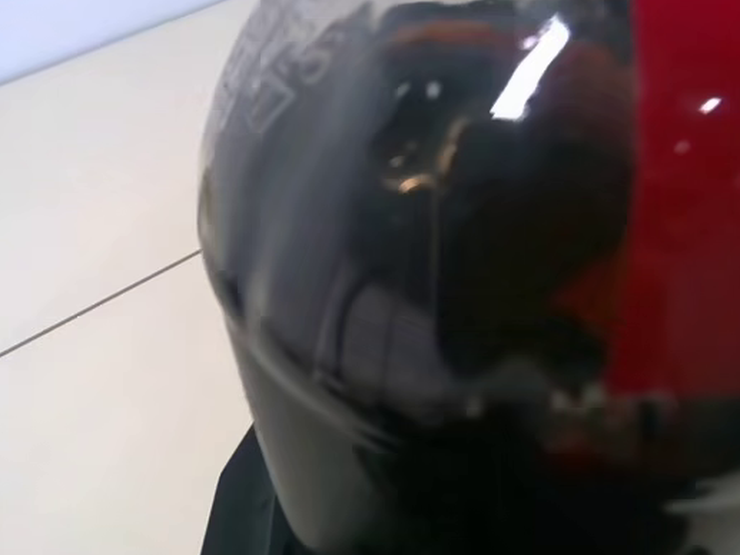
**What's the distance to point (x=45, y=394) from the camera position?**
20.1 centimeters

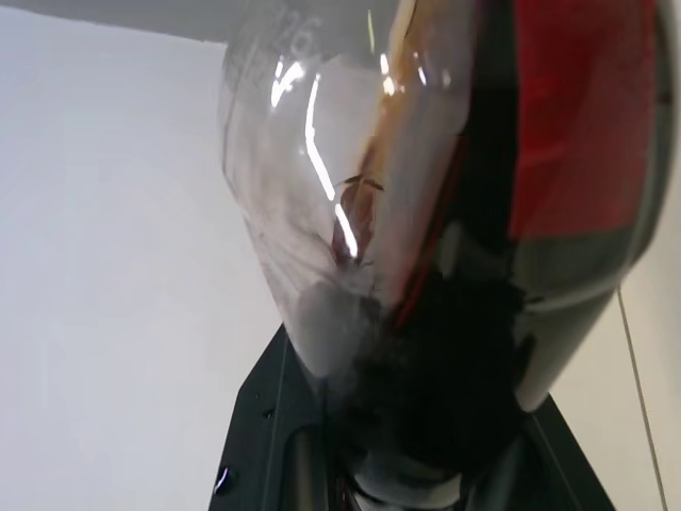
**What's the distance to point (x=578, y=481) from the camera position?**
6.2 centimeters

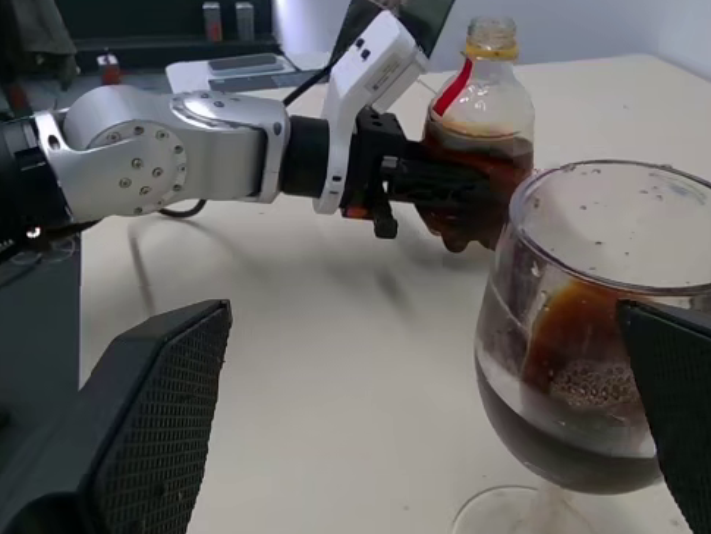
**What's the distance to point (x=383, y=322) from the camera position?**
35.6 centimeters

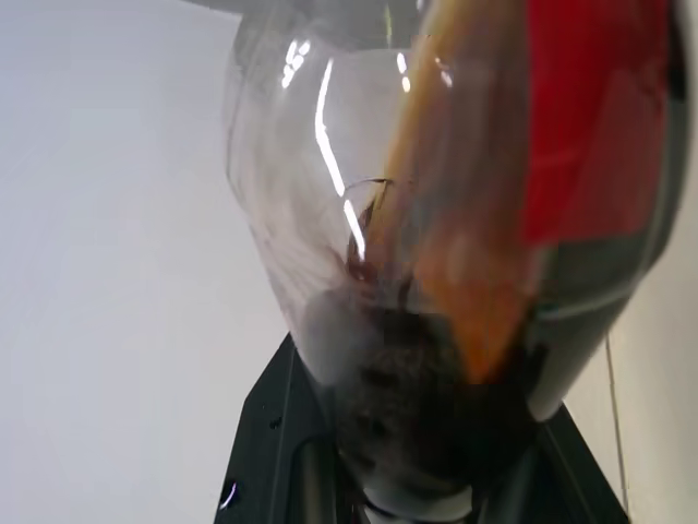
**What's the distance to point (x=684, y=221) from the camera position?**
20.4 centimeters

